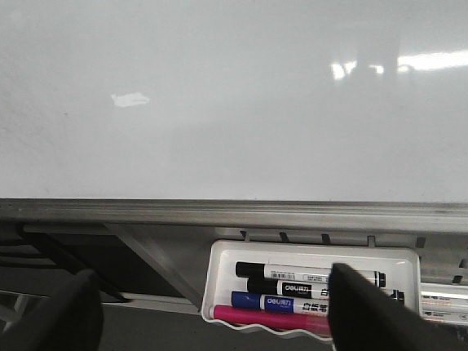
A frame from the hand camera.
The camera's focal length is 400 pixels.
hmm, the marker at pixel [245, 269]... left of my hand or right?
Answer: Right.
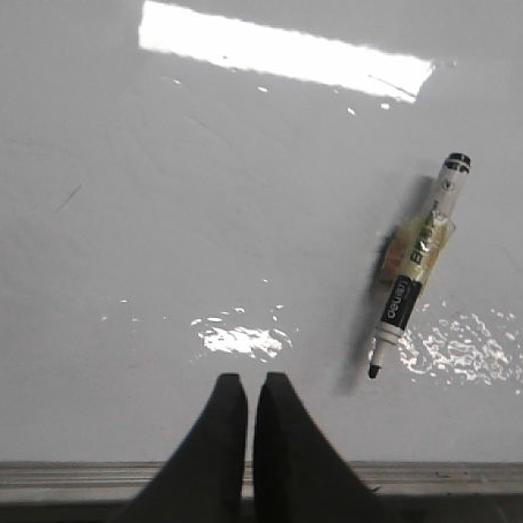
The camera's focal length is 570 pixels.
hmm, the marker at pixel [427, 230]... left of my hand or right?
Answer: Right.
